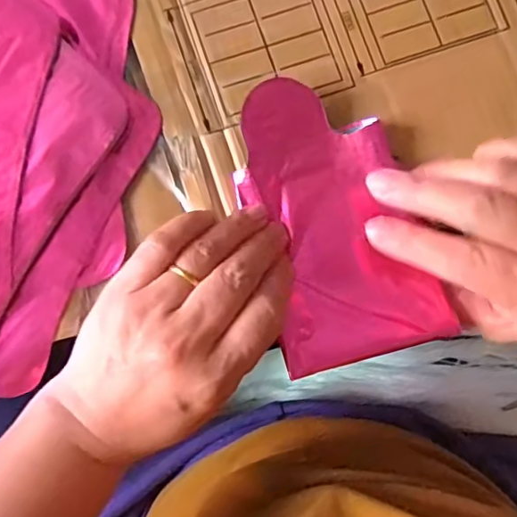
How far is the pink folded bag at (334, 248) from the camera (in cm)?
27.9
